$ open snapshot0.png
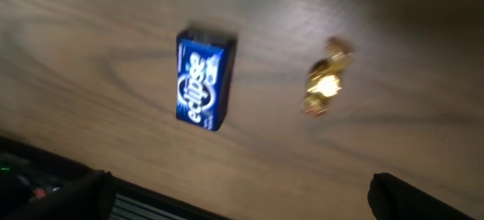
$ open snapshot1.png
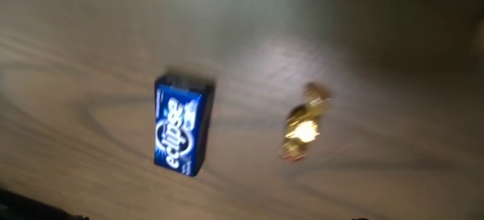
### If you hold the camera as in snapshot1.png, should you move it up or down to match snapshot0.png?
down

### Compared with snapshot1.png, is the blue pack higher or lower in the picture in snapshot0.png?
higher

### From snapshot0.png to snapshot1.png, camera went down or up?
up

